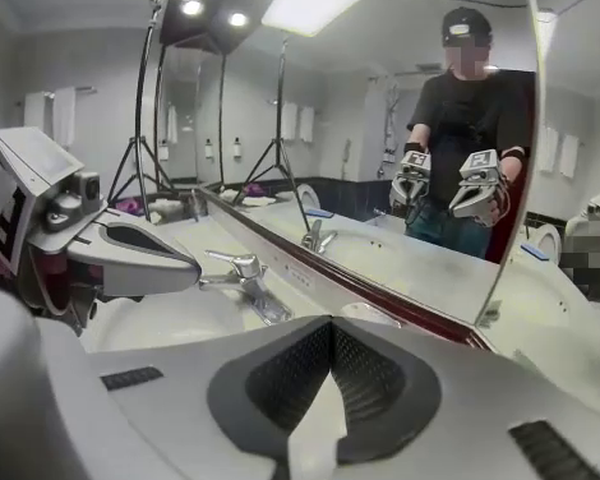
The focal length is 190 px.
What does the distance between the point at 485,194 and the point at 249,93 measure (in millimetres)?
1825

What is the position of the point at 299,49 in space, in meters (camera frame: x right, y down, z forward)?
(-0.093, -1.824, 1.353)

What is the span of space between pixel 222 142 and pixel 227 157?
0.13m

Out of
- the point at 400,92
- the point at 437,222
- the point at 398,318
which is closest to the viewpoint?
the point at 398,318

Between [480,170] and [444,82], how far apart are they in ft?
1.81

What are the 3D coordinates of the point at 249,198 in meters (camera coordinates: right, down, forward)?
(-0.368, -0.292, 1.368)

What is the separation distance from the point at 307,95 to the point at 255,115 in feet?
2.12

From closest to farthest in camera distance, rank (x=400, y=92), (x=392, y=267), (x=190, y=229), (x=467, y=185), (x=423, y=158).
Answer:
(x=467, y=185) < (x=423, y=158) < (x=392, y=267) < (x=190, y=229) < (x=400, y=92)

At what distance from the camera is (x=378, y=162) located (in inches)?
79.51

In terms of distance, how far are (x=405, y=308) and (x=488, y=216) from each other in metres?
0.28

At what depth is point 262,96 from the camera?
146.0 centimetres

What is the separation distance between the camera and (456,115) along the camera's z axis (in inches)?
19.63

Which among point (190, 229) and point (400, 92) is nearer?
point (190, 229)

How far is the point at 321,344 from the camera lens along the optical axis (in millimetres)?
102

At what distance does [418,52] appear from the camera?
42.63 inches

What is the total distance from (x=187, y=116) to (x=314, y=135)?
4.381ft

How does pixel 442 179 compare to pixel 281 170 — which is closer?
pixel 442 179

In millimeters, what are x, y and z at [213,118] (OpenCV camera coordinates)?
(-738, -959, 1355)

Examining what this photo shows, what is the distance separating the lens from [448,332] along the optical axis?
0.22 m

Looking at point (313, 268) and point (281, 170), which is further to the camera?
point (281, 170)

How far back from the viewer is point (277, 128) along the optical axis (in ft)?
2.99

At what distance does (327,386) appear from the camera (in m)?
0.28

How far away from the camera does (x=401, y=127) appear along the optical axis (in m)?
1.86
